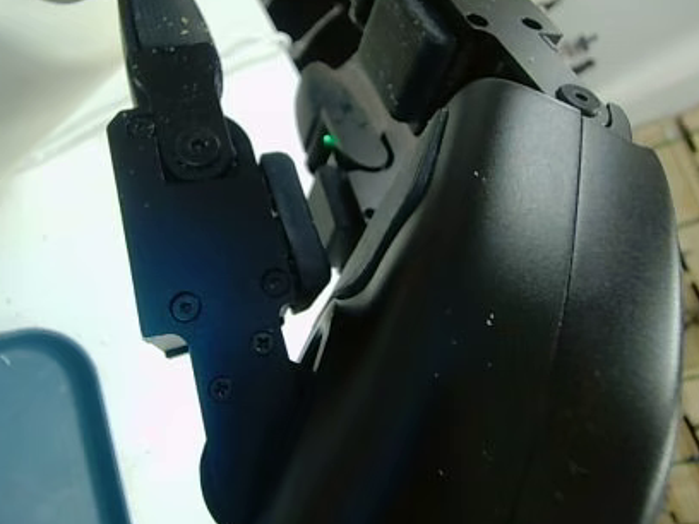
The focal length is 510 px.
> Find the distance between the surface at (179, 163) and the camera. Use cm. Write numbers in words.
Eight centimetres
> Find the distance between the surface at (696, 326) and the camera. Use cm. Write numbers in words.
Two hundred sixty-eight centimetres
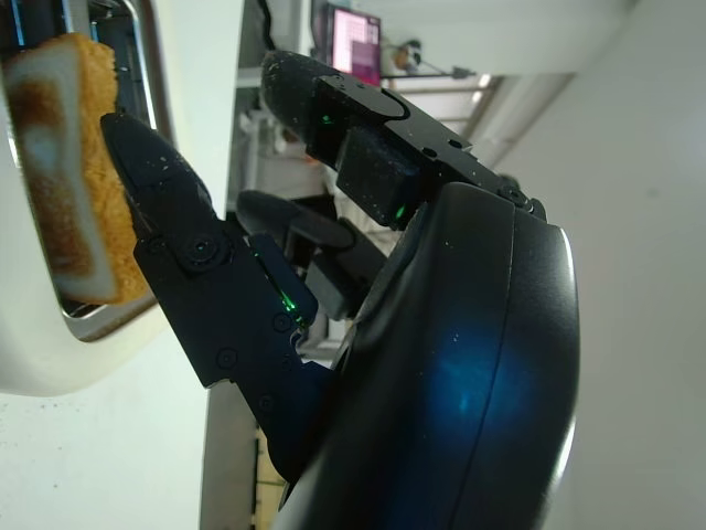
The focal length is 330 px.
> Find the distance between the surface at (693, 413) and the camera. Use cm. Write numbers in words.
One hundred eighty-four centimetres
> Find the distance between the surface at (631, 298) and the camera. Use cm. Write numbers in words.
Two hundred twenty-eight centimetres
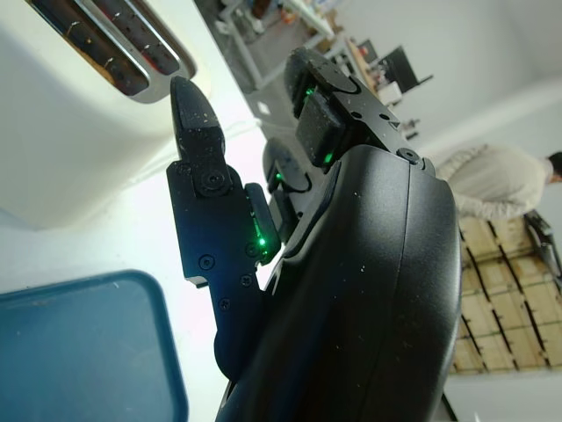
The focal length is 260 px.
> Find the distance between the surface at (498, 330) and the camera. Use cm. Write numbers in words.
Two hundred thirty-seven centimetres
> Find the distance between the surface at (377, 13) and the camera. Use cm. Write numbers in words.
Three hundred four centimetres
